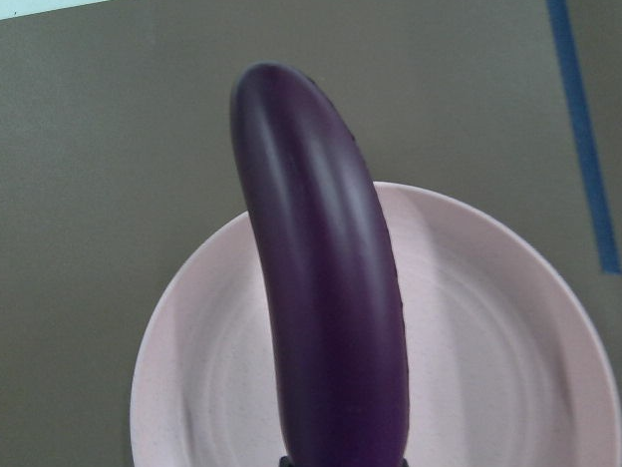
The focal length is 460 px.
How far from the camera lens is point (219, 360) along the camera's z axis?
251 millimetres

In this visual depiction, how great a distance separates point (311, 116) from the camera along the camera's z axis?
11.9cm

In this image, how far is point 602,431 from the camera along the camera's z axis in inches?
8.37

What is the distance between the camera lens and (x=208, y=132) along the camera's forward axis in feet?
0.89

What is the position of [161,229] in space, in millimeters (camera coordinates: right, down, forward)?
(-86, -3, 269)

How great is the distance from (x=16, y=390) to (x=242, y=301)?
0.15m

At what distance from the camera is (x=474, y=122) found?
0.26 meters

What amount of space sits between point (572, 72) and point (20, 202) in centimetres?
32.8

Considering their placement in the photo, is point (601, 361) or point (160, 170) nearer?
point (601, 361)

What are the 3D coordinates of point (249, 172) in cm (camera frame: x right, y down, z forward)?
(-1.6, -1.6, 12.0)

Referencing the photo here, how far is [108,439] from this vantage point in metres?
0.26

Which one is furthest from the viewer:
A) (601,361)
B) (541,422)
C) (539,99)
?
(539,99)

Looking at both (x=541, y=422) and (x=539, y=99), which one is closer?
(x=541, y=422)

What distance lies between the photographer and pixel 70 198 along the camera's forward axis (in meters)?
0.28

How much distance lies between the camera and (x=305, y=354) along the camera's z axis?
0.11 m

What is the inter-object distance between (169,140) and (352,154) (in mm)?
185

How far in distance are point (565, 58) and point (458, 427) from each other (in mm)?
209

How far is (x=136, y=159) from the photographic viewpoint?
0.901 ft

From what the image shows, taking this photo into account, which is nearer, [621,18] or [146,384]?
[146,384]

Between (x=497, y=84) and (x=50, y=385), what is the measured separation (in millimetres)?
307

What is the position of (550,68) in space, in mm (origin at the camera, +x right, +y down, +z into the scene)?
(133, -92, 257)

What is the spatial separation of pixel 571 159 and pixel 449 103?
7.3cm

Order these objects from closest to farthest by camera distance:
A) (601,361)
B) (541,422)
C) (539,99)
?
(601,361) < (541,422) < (539,99)
